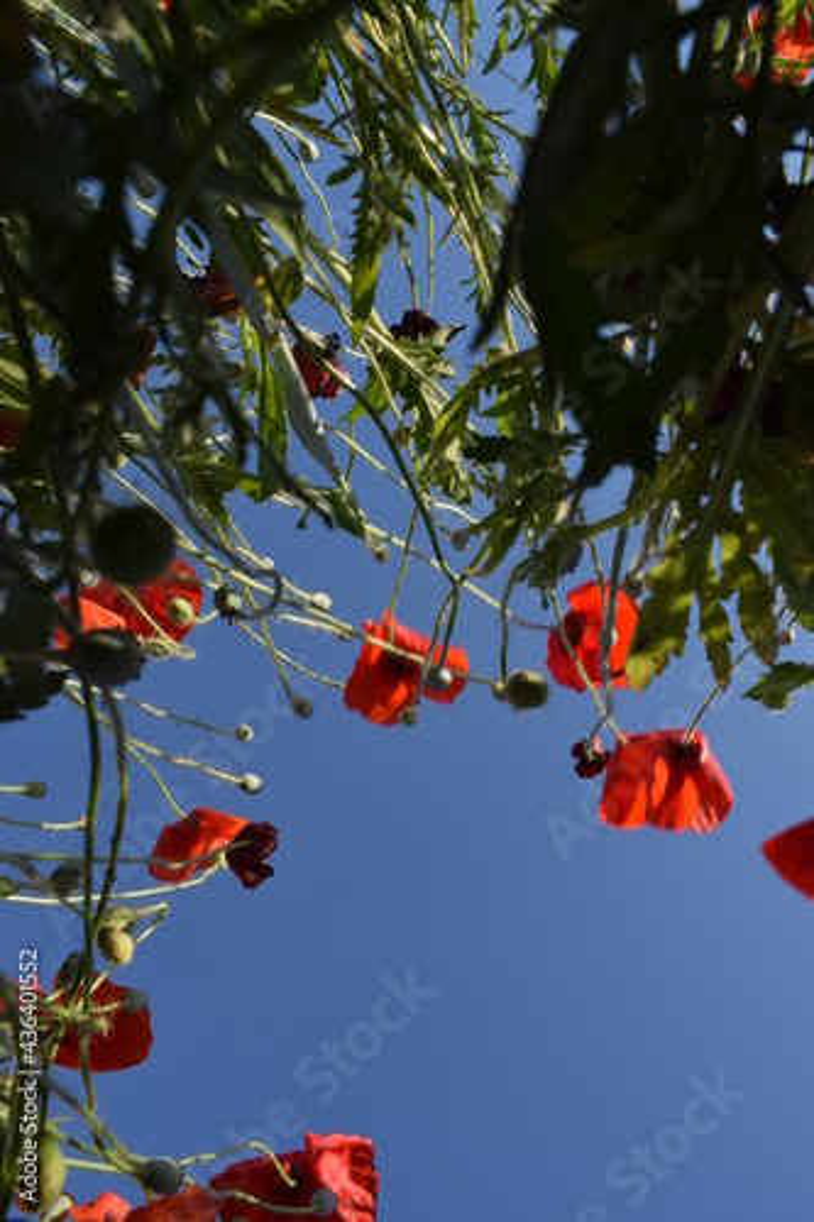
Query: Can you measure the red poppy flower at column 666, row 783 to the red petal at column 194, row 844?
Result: roughly 0.245m
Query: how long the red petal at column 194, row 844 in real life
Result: roughly 0.052m
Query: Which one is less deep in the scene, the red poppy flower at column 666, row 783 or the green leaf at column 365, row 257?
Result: the green leaf
